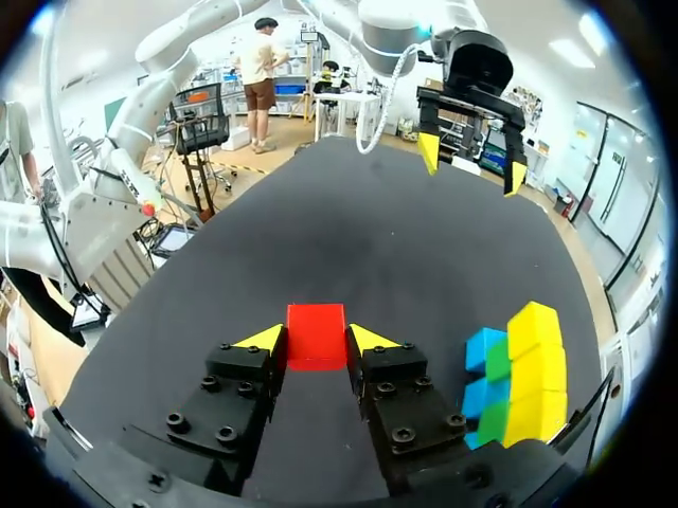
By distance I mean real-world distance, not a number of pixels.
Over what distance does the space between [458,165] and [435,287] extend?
2.250m

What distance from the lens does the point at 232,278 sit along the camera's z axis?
0.209m

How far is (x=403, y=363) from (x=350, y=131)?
10.306 ft

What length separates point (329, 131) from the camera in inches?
103.08

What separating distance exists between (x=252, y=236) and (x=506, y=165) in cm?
30.4

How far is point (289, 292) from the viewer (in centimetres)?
20.1

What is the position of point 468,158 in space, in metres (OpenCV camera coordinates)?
(1.590, -0.988, 1.973)

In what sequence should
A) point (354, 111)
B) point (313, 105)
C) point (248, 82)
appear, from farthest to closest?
point (313, 105), point (354, 111), point (248, 82)

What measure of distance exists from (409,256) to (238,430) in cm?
23.4

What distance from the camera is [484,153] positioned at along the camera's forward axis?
2.722m

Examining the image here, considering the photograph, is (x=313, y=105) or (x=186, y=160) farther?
(x=313, y=105)

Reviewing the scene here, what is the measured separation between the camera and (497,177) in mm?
2631

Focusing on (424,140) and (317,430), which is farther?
(424,140)

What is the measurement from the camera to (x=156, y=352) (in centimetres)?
14.0

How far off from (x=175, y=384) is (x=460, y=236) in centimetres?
36.6

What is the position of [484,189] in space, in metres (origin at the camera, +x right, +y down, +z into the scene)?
(0.363, -0.130, 0.405)

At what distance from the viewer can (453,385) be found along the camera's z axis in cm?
13.4

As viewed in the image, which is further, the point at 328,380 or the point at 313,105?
the point at 313,105

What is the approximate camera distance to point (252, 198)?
1.028 feet

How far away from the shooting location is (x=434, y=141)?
180mm

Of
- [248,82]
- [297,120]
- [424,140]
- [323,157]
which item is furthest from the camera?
[297,120]

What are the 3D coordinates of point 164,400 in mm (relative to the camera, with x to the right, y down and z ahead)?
(-129, 123, 112)

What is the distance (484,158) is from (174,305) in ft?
13.278
